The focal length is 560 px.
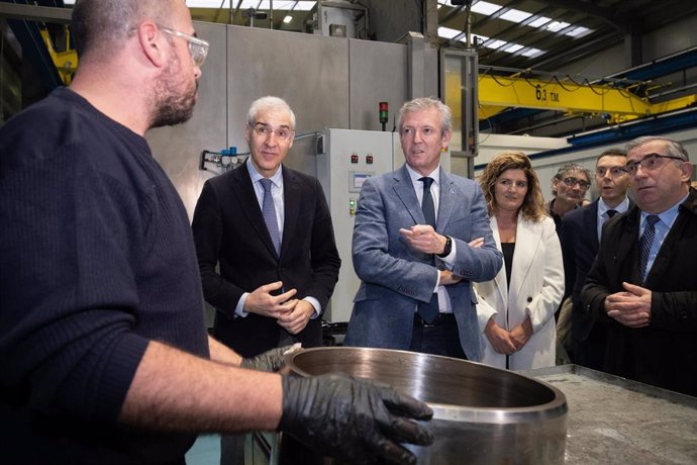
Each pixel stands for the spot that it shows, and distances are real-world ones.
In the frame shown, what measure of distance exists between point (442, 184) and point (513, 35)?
353 inches

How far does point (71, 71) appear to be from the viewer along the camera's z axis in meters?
3.95

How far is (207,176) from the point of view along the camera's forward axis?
393 cm

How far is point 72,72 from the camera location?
398 cm

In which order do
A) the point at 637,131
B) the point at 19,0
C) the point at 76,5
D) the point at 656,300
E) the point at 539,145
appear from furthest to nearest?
1. the point at 539,145
2. the point at 637,131
3. the point at 19,0
4. the point at 656,300
5. the point at 76,5

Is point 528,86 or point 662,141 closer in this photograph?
point 662,141

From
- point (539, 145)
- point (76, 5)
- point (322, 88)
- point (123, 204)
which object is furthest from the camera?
point (539, 145)

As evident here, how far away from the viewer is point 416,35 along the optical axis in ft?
14.7

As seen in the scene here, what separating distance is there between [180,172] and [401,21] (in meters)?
2.31

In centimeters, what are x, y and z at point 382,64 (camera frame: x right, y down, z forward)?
(28, -137, 452)

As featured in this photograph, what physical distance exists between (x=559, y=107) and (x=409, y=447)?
270 inches

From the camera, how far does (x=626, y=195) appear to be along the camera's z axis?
118 inches

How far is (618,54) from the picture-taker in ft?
32.9

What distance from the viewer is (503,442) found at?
28.7 inches

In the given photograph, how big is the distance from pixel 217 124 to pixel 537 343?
108 inches

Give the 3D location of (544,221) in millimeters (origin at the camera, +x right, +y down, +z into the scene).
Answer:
(847, -46, 2398)

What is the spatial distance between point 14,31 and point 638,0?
29.3ft

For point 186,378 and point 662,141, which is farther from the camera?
point 662,141

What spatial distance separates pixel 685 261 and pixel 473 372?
4.26 feet

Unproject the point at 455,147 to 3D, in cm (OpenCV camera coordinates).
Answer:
(85, -68, 443)

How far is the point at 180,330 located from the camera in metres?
0.85

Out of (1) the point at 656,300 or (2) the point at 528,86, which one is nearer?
(1) the point at 656,300

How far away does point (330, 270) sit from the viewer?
6.82 ft
